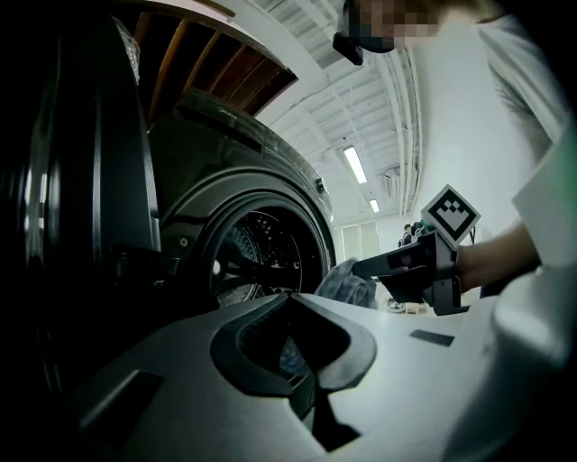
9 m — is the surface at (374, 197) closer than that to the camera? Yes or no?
yes
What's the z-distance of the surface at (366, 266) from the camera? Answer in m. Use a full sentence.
The z-distance from the camera to the surface at (366, 266) is 0.18 m.
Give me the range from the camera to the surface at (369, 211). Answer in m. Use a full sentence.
The surface at (369, 211) lies at roughly 4.88 m from the camera.
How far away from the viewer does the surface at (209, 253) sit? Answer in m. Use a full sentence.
The distance from the camera to the surface at (209, 253) comes out to 0.18 m.
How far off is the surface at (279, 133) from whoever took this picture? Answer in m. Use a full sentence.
Measured from the camera, the surface at (279, 133) is 2.03 m away.
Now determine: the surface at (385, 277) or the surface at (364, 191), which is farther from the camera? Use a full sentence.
Of the surface at (385, 277) and the surface at (364, 191), the more remote from the camera is the surface at (364, 191).
